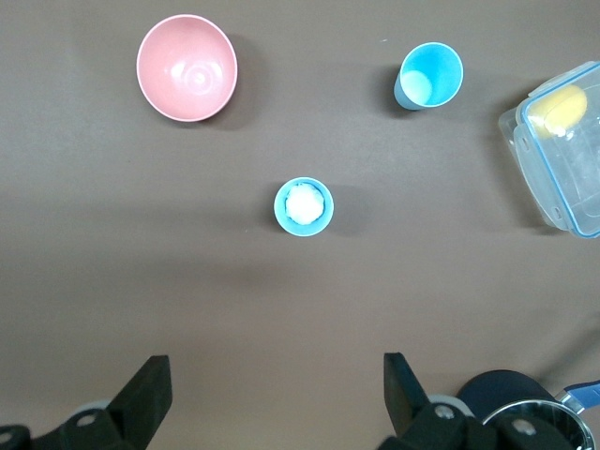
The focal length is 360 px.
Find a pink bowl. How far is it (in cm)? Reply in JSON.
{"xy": [186, 56], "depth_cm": 50.7}
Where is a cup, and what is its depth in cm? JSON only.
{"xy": [429, 77], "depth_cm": 50.4}
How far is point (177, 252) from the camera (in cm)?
56.5
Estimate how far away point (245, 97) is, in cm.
52.7
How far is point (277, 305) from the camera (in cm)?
57.2
